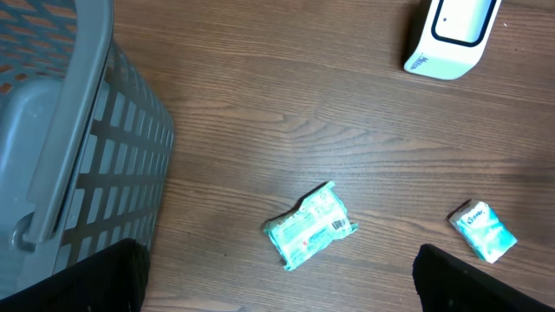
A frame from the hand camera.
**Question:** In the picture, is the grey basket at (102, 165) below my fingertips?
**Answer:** no

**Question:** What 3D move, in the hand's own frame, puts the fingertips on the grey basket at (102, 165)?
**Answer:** 4.9 inches to the left / 0.8 inches down / 4.1 inches forward

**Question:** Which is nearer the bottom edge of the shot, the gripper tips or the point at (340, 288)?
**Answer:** the point at (340, 288)

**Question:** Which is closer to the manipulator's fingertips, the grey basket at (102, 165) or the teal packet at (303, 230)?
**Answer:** the grey basket

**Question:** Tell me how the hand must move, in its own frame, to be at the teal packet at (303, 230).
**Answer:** 1.3 inches to the right / 7.4 inches down / 9.1 inches forward

